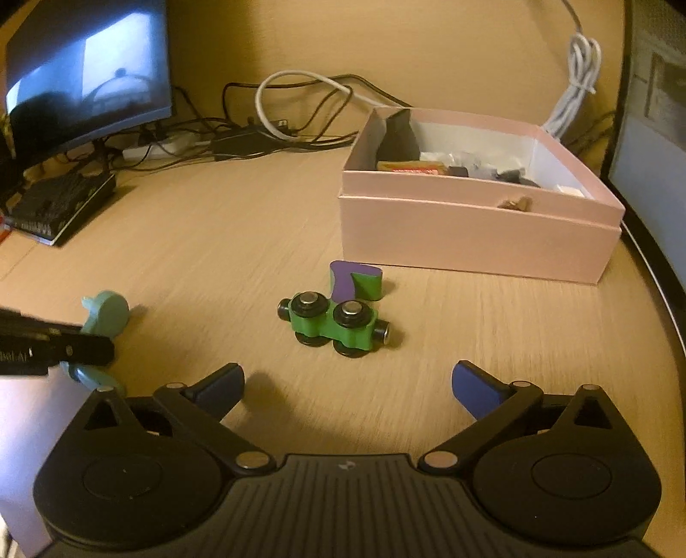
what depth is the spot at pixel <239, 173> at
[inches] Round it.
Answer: ~15 in
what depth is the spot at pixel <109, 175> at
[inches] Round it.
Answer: ~14 in
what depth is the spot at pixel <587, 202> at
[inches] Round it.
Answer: ~6 in
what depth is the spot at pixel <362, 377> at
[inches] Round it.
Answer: ~6 in
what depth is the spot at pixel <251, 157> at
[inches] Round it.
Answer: ~16 in
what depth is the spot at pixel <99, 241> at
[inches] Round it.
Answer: ~11 in
